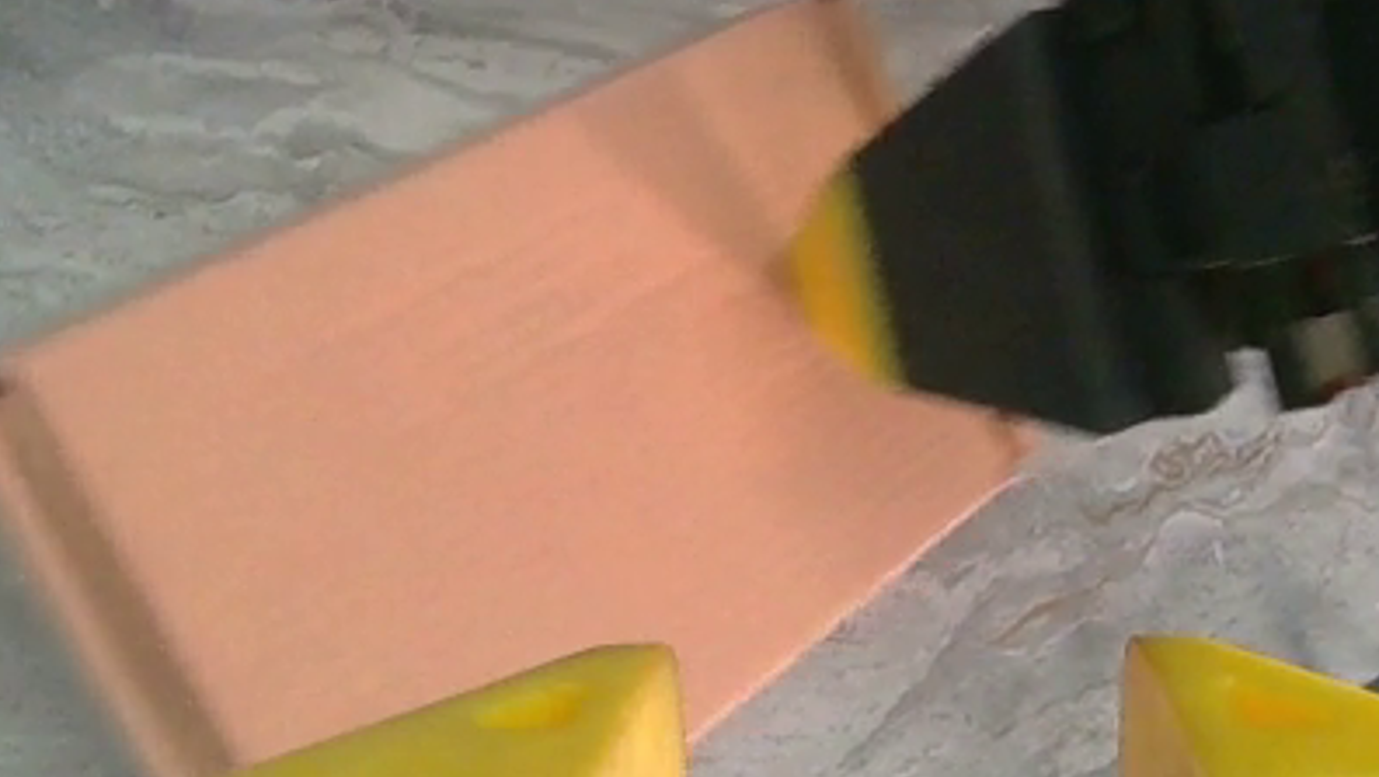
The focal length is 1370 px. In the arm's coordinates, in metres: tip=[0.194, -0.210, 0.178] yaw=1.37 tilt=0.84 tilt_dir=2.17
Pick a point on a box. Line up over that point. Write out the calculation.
Box: pixel (478, 409)
Going straight down, the gripper lands at: (361, 535)
Gap right in the picture ≈ 0.016 m
Gap up in the picture ≈ 0.017 m
Picture right, in the arm's axes = (cos(yaw), sin(yaw)) = (cos(1.37), sin(1.37)) = (0.199, 0.980)
Picture up, in the arm's axes = (-sin(yaw), cos(yaw)) = (-0.980, 0.199)
Move = gap right · picture right + gap up · picture up = 0.016 · (0.199, 0.980) + 0.017 · (-0.980, 0.199) = (-0.013, 0.019) m
Target = tip + move = (0.194, -0.210) + (-0.013, 0.019) = (0.181, -0.191) m
Length of the move = √((-0.013)² + 0.019²) = 0.023 m
Lined up before moving (within 0.02 m)? 0.023 ≥ 0.02, so no
